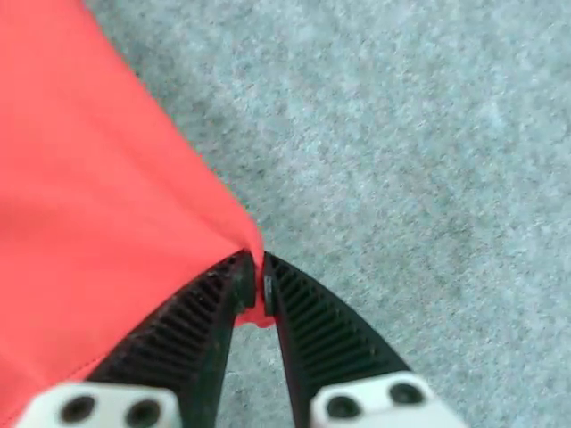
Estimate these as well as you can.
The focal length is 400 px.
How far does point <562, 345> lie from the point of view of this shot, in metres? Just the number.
0.235
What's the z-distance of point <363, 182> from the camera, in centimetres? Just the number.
18.0
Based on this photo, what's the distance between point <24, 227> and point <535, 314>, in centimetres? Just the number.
24.9
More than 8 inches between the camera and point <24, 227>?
no
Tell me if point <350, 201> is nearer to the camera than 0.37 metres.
yes
